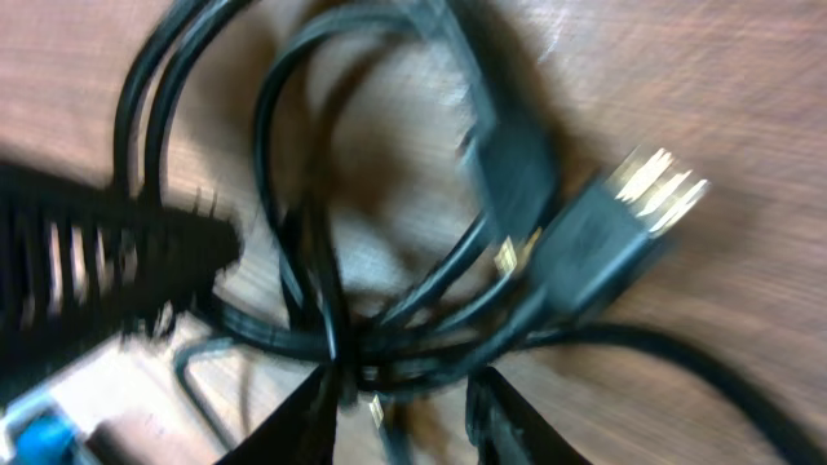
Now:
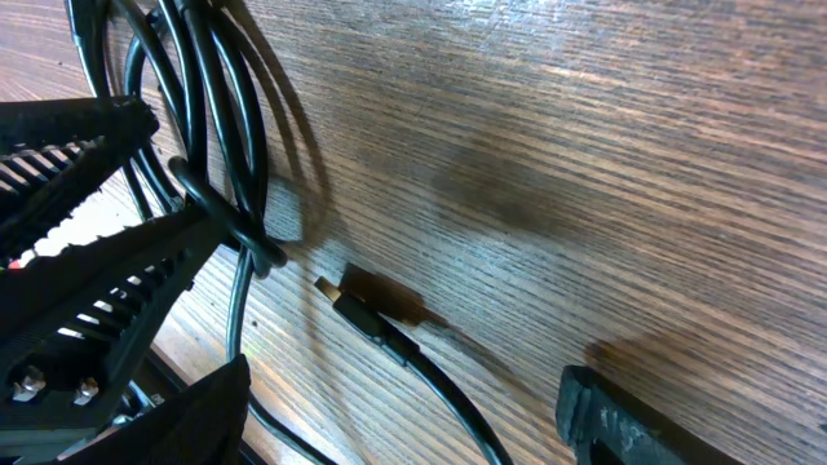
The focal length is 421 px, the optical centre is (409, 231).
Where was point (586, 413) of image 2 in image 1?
on the gripper
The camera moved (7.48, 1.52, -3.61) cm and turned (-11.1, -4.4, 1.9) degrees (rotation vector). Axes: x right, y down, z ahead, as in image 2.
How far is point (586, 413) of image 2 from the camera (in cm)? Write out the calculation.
In image 1: it moves with the camera, so can't triangulate
Depth by eye ~ 8.5 cm
